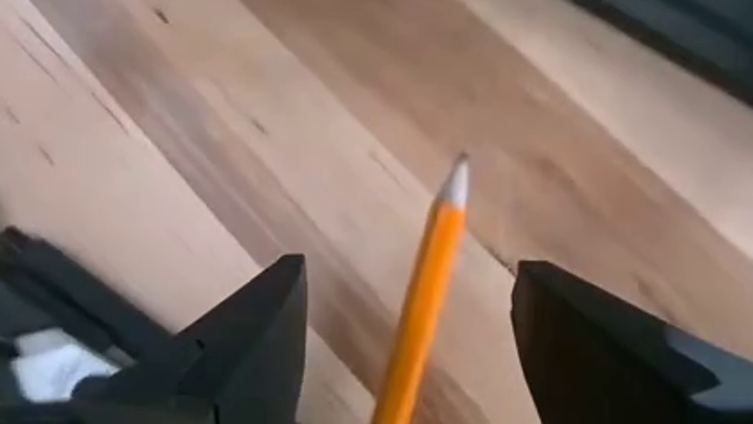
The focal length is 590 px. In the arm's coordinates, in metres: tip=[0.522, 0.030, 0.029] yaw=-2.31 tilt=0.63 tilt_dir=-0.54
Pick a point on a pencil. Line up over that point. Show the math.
Pencil: pixel (421, 320)
Spot straight below the gripper: (421, 285)
Offset right in the picture ≈ 0.000 m
Offset up in the picture ≈ -0.008 m
Picture right, in the arm's axes = (cos(yaw), sin(yaw)) = (cos(-2.31), sin(-2.31)) = (-0.674, -0.739)
Picture up, in the arm's axes = (-sin(yaw), cos(yaw)) = (0.739, -0.674)
Move = offset right × picture right + offset up × picture up = 0.000 × (-0.674, -0.739) + (-0.008) × (0.739, -0.674) = (-0.006, 0.005) m
Target = tip + move = (0.522, 0.030) + (-0.006, 0.005) = (0.516, 0.035) m
Distance to move = √((-0.006)² + 0.005²) = 0.008 m
Lined up before the move (within 0.02 m)? 0.008 < 0.02, so yes
